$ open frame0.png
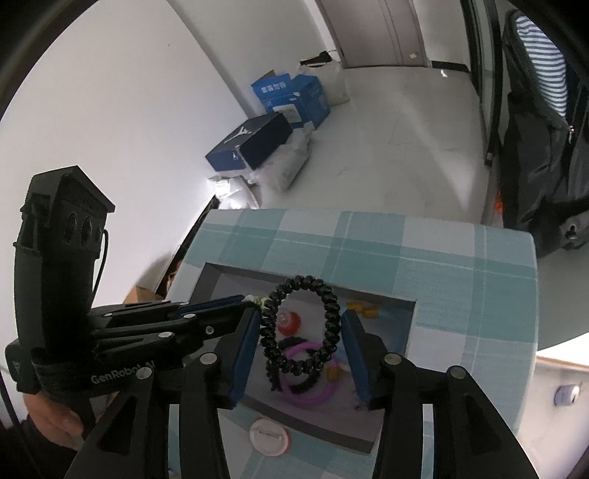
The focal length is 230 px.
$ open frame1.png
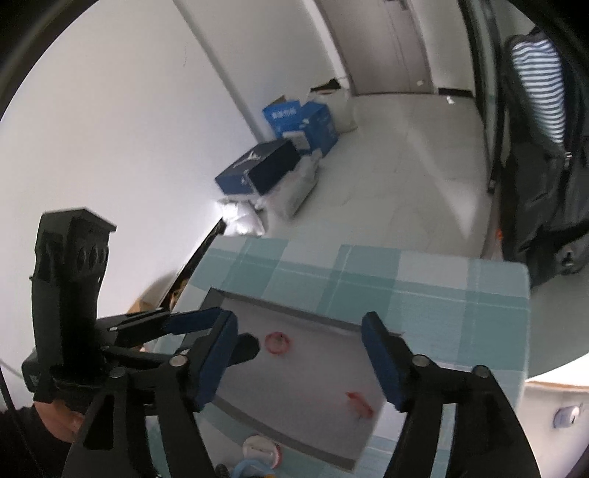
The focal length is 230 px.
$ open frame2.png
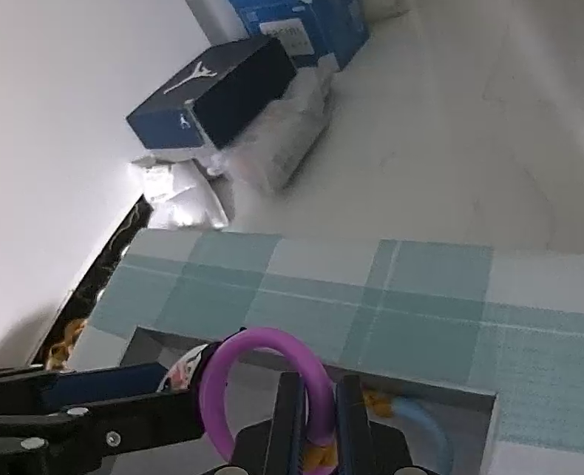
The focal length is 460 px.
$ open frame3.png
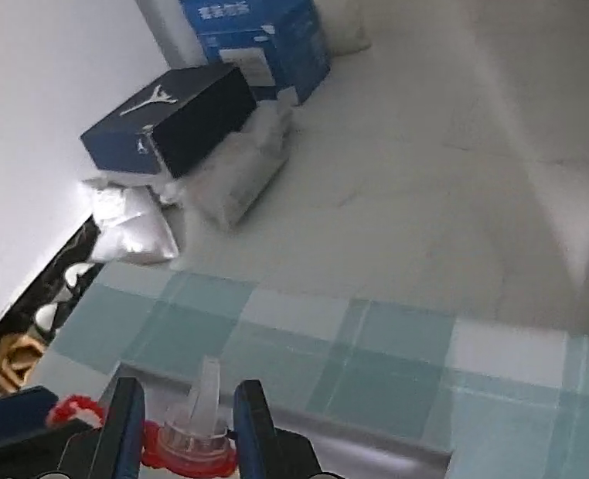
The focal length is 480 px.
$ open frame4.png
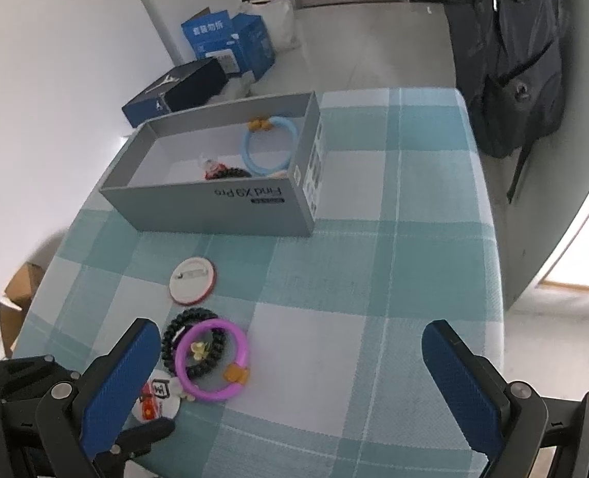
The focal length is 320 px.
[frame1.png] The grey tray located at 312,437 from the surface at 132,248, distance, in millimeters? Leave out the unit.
962
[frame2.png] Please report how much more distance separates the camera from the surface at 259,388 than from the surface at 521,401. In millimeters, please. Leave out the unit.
41
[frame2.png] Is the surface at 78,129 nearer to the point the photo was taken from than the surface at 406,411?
No
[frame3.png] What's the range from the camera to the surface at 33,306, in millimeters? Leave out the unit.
974
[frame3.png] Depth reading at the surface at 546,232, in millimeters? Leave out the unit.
842
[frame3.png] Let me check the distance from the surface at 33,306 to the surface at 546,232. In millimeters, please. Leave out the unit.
1116
